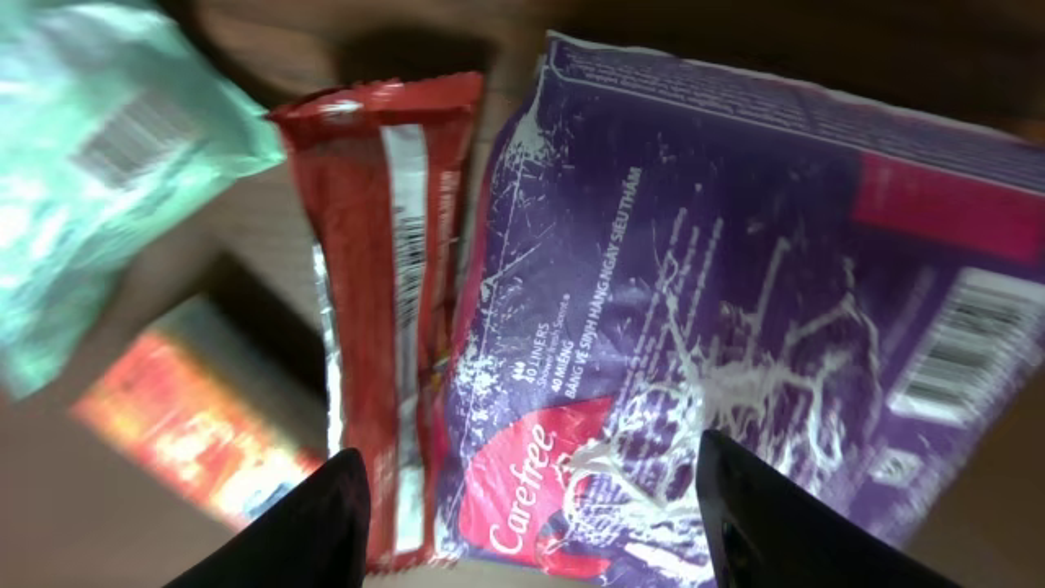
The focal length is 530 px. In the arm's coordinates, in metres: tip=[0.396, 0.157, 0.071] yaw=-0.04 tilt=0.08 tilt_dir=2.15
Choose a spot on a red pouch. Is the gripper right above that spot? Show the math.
Red pouch: at (376, 136)
Going straight down, the gripper lands at: (521, 422)
Offset right in the picture ≈ -0.036 m
Offset up in the picture ≈ 0.057 m
Picture right, in the arm's axes = (cos(yaw), sin(yaw)) = (cos(-0.04), sin(-0.04)) = (0.999, -0.040)
Picture up, in the arm's axes = (-sin(yaw), cos(yaw)) = (0.040, 0.999)
Move = offset right * picture right + offset up * picture up = -0.036 * (0.999, -0.040) + 0.057 * (0.040, 0.999) = (-0.034, 0.058) m
Target = tip + move = (0.396, 0.157) + (-0.034, 0.058) = (0.362, 0.215) m
Distance to move = sqrt((-0.034)^2 + 0.058^2) = 0.067 m
Lined up (within 0.02 m)? 0.067 >= 0.02, so no
